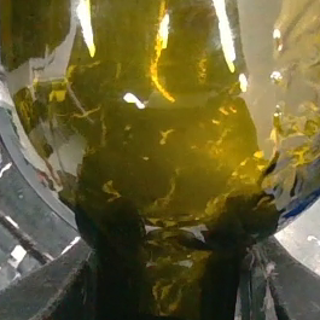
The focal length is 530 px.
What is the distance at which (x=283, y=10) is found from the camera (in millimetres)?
81

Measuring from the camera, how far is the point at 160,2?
0.080 m

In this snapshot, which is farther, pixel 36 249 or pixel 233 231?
pixel 36 249

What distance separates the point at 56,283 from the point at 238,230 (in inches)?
1.34

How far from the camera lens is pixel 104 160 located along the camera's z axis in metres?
0.091

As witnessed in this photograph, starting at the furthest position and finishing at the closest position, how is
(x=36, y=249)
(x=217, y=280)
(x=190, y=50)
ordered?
(x=36, y=249) → (x=217, y=280) → (x=190, y=50)

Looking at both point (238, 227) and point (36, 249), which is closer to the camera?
point (238, 227)

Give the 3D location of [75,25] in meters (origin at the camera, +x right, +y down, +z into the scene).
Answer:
(-0.013, -0.021, 0.085)

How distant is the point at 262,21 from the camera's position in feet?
0.265

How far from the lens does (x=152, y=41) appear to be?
0.082 meters

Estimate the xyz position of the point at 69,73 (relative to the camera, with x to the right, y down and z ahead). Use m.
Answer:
(-0.015, -0.014, 0.088)

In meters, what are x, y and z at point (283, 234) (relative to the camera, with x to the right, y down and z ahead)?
(0.089, 0.054, 0.369)

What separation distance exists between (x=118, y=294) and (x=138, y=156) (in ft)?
0.108

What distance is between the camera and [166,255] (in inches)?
3.91

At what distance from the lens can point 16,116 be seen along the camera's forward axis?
98 mm

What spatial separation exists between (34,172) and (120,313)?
0.109 ft

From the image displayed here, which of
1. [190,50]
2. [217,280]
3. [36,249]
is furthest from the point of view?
[36,249]

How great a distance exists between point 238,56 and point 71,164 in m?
0.035

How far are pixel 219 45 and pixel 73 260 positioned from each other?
0.176ft

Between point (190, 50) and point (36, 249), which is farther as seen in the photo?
point (36, 249)

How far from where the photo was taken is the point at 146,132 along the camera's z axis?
0.087 meters

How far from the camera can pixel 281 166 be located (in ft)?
0.296

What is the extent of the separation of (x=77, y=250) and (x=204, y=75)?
2.07 inches
